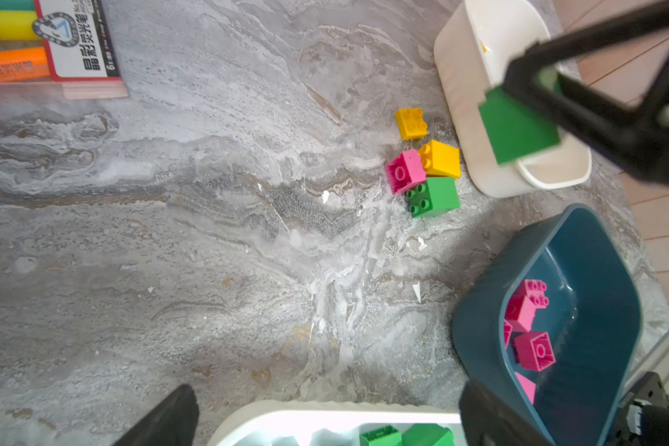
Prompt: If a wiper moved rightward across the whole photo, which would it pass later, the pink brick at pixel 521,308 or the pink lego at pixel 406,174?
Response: The pink brick

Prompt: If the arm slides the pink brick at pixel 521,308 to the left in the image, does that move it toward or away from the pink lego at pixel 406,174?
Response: Toward

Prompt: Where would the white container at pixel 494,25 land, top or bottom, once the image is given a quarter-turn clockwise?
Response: Bottom

